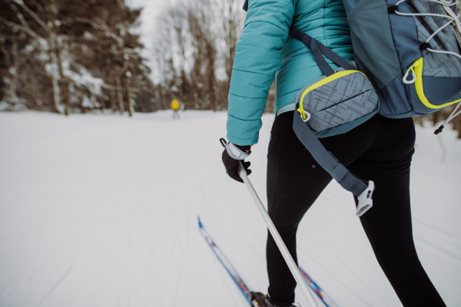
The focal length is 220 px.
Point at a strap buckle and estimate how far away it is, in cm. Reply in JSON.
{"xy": [365, 199], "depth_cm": 41.2}
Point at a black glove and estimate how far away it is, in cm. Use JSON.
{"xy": [233, 160], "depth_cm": 59.0}
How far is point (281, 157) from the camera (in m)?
0.491
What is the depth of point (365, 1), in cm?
38.2
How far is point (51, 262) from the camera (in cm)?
88.2
